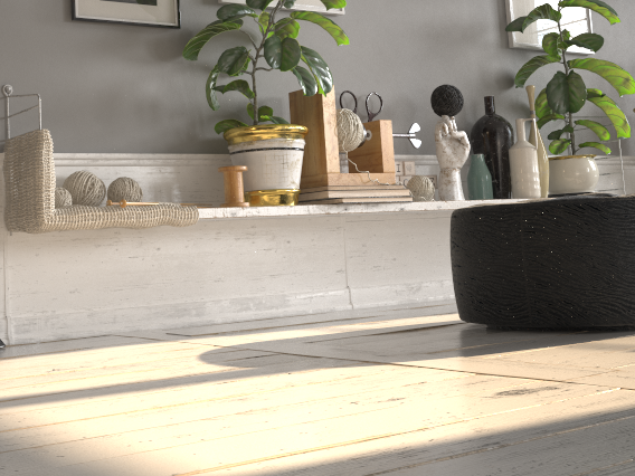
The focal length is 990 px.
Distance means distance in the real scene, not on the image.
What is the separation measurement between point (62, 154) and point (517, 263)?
1.48 meters

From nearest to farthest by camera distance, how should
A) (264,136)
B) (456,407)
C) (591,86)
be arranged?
(456,407) < (264,136) < (591,86)

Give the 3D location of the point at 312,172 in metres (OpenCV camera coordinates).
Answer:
(-0.02, -0.24, 3.60)

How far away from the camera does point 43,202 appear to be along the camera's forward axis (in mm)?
2823

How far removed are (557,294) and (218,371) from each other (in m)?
0.93

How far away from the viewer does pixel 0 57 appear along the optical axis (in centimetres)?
307

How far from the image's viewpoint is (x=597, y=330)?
264 centimetres

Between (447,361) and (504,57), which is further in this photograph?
(504,57)

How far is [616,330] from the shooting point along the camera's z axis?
2.63m

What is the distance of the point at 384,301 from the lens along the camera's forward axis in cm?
399

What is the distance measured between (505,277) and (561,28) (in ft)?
8.02

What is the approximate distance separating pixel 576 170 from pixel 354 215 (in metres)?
1.12

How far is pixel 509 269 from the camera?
2.66m

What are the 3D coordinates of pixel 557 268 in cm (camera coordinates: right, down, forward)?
(60, 7, 258)

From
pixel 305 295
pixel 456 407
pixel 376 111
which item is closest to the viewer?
pixel 456 407

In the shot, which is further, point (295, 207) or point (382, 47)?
point (382, 47)

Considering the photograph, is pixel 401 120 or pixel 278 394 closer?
pixel 278 394

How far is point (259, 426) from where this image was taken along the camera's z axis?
1.49 meters

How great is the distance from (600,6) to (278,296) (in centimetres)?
195

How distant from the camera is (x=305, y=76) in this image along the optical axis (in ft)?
11.0

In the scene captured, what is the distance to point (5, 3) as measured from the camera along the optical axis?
3.08 meters

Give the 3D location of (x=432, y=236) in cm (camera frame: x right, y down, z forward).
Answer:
(47, -1, 419)

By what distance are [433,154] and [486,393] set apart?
8.54 feet
